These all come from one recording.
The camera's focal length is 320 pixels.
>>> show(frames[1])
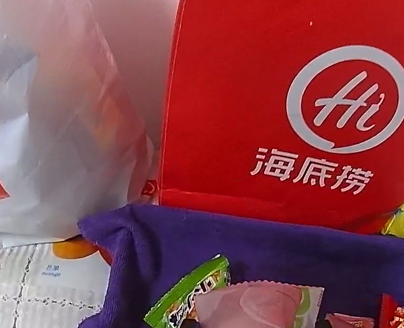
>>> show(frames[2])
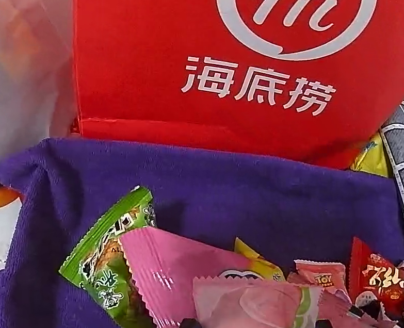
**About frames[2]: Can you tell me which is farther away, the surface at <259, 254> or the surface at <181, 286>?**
the surface at <259, 254>

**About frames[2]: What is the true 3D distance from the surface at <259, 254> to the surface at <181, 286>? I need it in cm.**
approx. 10.1 cm

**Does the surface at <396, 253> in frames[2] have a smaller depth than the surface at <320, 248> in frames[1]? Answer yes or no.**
yes

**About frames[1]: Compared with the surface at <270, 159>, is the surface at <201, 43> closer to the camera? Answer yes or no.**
yes

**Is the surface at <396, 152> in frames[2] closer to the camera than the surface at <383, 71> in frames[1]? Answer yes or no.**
no

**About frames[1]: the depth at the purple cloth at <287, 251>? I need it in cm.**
approx. 25.8 cm

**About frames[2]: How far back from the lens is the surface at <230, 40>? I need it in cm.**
approx. 16.7 cm

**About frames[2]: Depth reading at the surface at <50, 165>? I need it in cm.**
approx. 18.9 cm

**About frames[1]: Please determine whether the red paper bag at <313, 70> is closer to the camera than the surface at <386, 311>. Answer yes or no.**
yes

